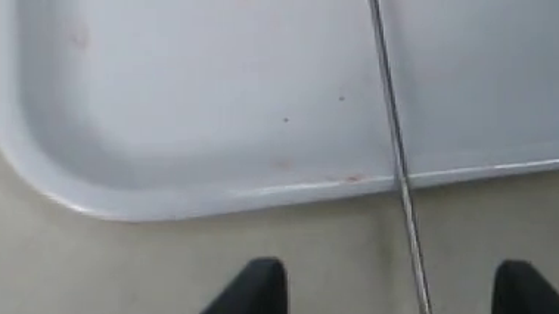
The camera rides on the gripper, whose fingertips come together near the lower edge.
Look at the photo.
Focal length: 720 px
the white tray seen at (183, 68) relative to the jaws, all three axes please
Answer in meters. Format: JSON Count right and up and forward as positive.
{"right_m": -0.050, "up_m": 0.022, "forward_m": 0.066}

